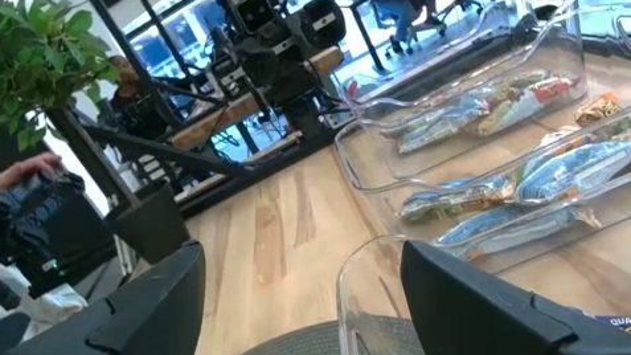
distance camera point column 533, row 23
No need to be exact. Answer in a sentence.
From the viewpoint of this photo, point column 533, row 23 is 0.70 m away.
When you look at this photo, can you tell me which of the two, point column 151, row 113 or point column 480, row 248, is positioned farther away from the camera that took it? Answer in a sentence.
Of point column 151, row 113 and point column 480, row 248, the more distant from the viewpoint is point column 151, row 113.
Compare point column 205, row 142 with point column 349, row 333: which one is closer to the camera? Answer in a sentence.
In this photo, of point column 205, row 142 and point column 349, row 333, the one closer to the camera is point column 349, row 333.
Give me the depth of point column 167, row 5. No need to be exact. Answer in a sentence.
The estimated depth of point column 167, row 5 from the camera is 4.21 m.
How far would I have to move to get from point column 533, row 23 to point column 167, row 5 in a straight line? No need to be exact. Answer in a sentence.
The actual distance between point column 533, row 23 and point column 167, row 5 is close to 4.21 m.
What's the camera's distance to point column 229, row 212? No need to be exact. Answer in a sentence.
The distance between the lens and point column 229, row 212 is 0.71 m.
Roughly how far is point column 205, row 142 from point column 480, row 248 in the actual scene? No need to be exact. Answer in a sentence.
Point column 205, row 142 and point column 480, row 248 are 1.58 m apart.
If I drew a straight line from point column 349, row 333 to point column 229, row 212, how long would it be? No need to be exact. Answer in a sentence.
Measured in 3D, the distance from point column 349, row 333 to point column 229, row 212 is 0.41 m.
